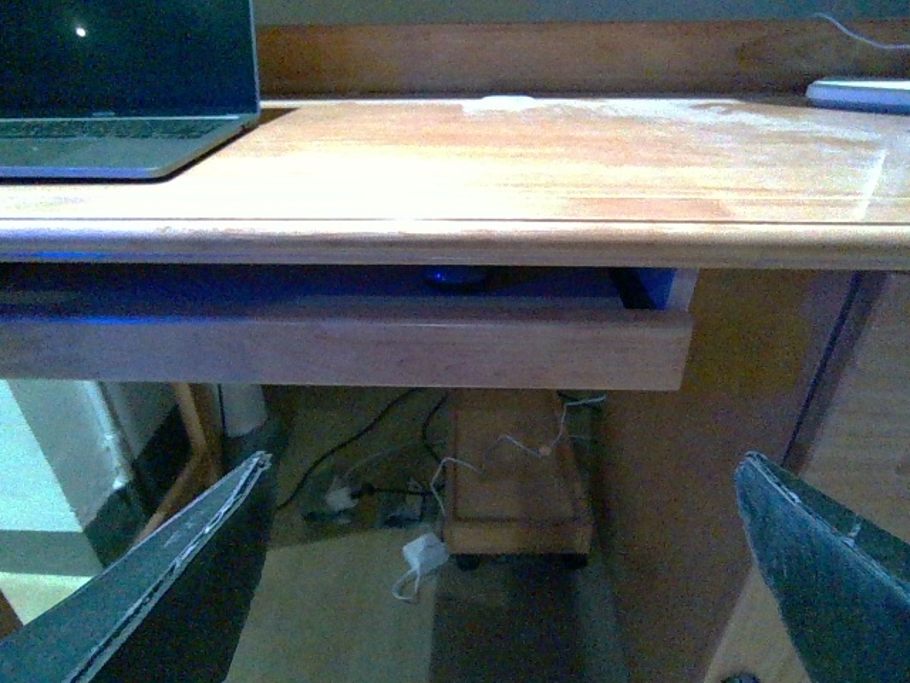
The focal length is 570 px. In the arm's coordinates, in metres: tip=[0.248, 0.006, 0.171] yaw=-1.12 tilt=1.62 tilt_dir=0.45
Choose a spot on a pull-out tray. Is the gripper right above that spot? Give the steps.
Pull-out tray: at (343, 349)
Going straight down, the gripper lands at: (498, 601)
Gap right in the image ≈ -0.081 m
Gap up in the image ≈ 0.234 m
Image right, in the arm's axes = (cos(yaw), sin(yaw)) = (cos(-1.12), sin(-1.12)) = (0.436, -0.900)
Image up, in the arm's axes = (-sin(yaw), cos(yaw)) = (0.900, 0.436)
Move = gap right × image right + gap up × image up = -0.081 × (0.436, -0.900) + 0.234 × (0.900, 0.436) = (0.175, 0.175) m
Target = tip + move = (0.248, 0.006) + (0.175, 0.175) = (0.423, 0.181) m
Distance to move = √(0.175² + 0.175²) = 0.247 m
Lined up (within 0.02 m)? 0.247 ≥ 0.02, so no
